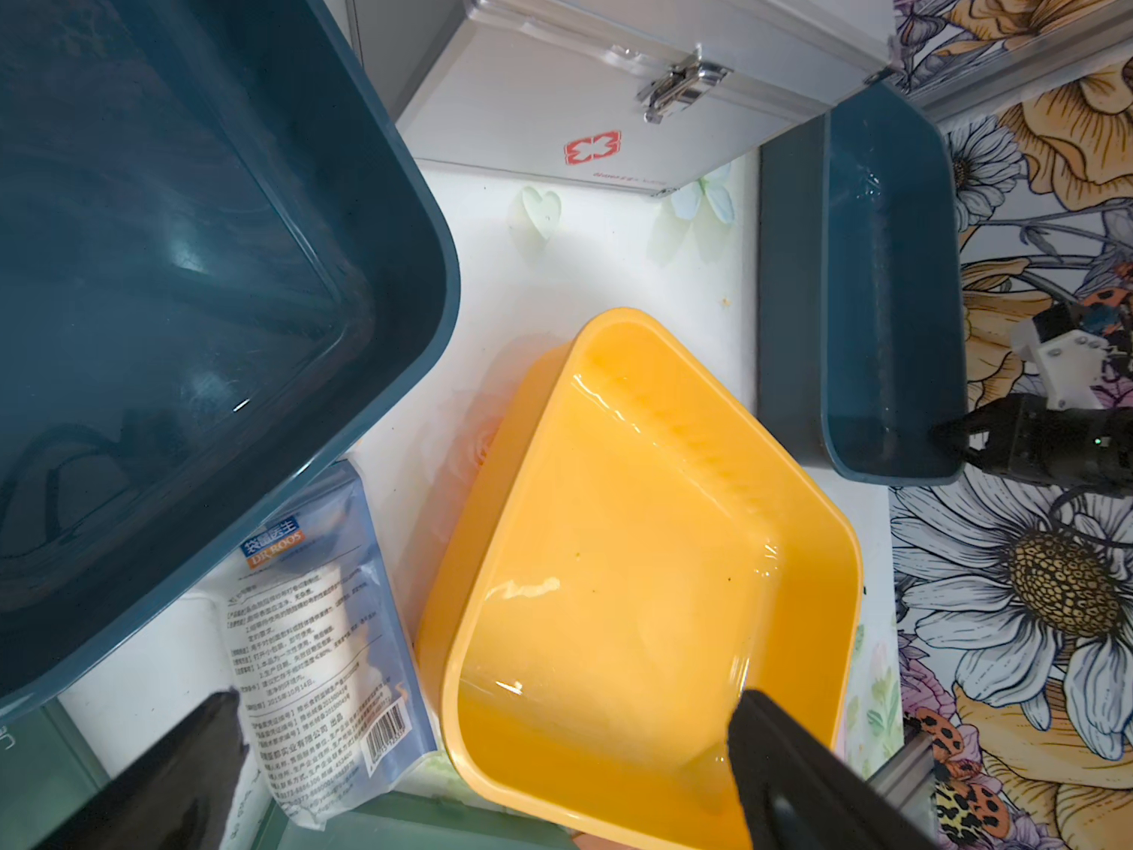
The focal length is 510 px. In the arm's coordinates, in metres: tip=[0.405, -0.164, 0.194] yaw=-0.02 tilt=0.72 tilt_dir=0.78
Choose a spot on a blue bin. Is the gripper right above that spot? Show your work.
Blue bin: at (125, 264)
Where the gripper would land: (311, 562)
Error right in the picture ~ -0.071 m
Error up in the picture ~ 0.124 m
Picture right, in the arm's axes = (cos(yaw), sin(yaw)) = (cos(-0.02), sin(-0.02)) = (1.000, -0.020)
Picture up, in the arm's axes = (-sin(yaw), cos(yaw)) = (0.020, 1.000)
Move = error right * picture right + error up * picture up = -0.071 * (1.000, -0.020) + 0.124 * (0.020, 1.000) = (-0.069, 0.125) m
Goal = tip + move = (0.405, -0.164) + (-0.069, 0.125) = (0.336, -0.039) m
Length of the move = sqrt((-0.069)**2 + 0.125**2) = 0.143 m
Lined up (within 0.02 m)? 0.143 >= 0.02, so no
